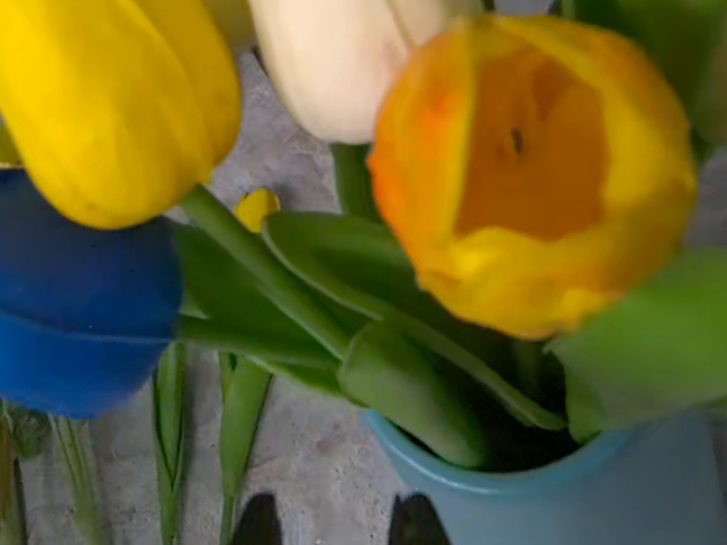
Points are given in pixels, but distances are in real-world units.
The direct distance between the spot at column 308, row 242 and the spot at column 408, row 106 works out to 4.7 cm.
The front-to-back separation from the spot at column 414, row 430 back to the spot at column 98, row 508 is 28.2 cm.
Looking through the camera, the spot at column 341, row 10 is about 8.5 cm away.
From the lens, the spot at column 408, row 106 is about 8.0 cm away.
